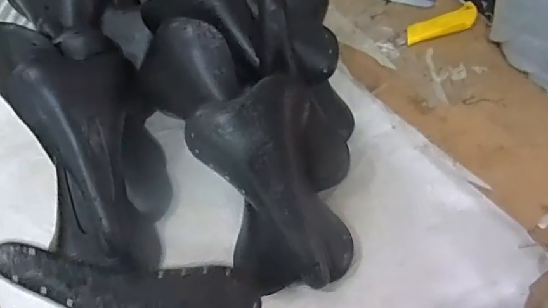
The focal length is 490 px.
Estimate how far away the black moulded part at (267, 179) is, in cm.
61.4
